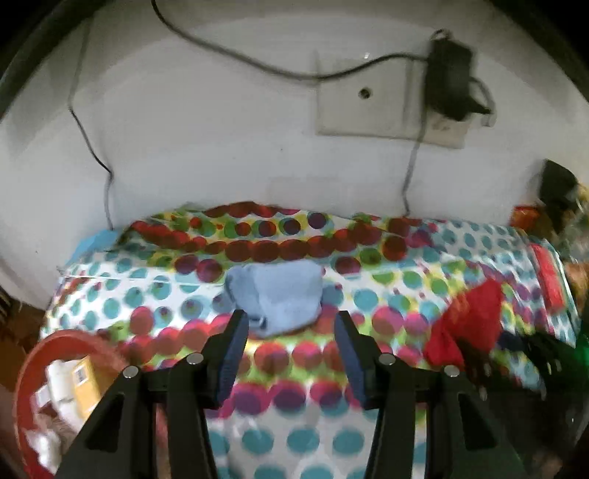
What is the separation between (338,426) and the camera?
0.437ft

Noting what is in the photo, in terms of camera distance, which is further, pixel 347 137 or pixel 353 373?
pixel 347 137

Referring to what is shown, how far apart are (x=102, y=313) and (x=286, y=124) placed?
0.284 meters

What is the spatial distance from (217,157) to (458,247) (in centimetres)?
31.5

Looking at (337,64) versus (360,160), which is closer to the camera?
(337,64)

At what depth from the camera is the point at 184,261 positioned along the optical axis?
0.242 m

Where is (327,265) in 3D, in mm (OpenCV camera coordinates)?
(40, 13, 237)

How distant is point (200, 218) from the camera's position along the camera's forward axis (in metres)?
0.262

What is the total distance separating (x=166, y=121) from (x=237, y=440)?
11.62 inches

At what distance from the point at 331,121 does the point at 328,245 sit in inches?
5.33

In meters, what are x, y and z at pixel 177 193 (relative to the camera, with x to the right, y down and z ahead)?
(-0.136, -0.072, 0.241)

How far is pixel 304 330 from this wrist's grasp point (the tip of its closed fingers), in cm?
7.1

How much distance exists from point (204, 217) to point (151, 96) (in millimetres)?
159

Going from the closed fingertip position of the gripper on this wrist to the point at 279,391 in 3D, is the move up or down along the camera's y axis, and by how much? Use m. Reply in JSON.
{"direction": "down", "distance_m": 0.075}

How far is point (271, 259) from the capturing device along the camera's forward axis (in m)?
0.247

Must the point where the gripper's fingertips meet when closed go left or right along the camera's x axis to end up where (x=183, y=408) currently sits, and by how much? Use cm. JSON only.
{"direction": "left", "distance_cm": 3.1}

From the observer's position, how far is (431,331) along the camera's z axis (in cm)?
17.4

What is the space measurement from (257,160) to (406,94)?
163 millimetres

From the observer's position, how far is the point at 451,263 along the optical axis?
0.701 ft

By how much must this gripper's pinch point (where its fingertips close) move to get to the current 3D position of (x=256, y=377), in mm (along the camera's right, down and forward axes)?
(-27, 67, 34)

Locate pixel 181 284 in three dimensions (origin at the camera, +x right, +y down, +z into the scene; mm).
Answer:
(-119, 34, 226)

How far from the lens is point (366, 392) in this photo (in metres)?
0.063

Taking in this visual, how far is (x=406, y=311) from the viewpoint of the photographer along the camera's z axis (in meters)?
0.193

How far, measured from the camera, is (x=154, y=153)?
200mm

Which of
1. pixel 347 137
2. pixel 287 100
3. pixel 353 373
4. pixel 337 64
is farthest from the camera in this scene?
pixel 347 137

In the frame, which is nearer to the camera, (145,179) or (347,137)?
(347,137)

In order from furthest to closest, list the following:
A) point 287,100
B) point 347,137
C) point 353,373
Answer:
point 347,137
point 287,100
point 353,373
